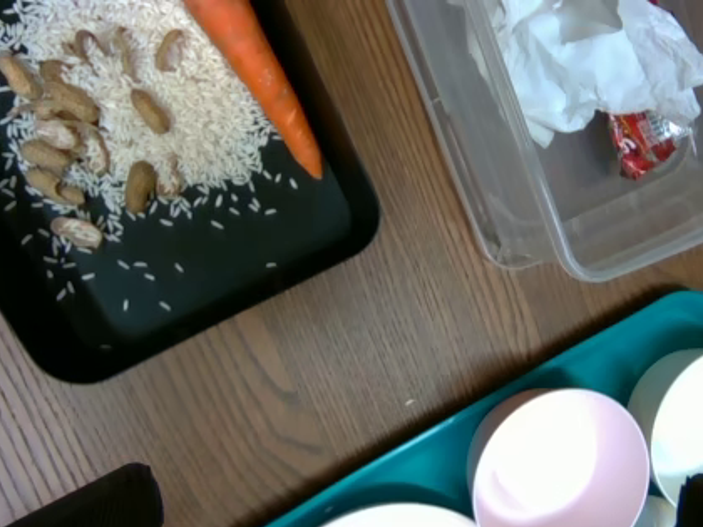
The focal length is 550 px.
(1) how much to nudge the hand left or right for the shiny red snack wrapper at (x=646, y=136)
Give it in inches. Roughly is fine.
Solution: Right 6 inches.
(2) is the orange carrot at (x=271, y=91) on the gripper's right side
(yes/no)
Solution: No.
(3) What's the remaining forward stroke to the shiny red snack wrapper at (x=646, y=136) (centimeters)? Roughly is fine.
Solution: 28 centimeters.
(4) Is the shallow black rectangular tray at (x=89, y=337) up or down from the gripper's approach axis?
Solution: Down.
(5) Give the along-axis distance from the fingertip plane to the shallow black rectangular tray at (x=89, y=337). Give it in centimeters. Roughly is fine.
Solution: 19 centimeters.
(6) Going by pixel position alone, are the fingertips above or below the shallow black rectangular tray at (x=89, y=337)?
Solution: Below.
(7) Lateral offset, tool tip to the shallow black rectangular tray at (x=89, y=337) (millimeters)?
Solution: Left 182 millimeters.
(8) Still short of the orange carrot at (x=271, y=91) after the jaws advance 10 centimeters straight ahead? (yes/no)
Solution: Yes.
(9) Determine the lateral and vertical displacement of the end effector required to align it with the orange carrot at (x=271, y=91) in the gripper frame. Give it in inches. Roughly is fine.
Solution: Left 3 inches, then up 2 inches.
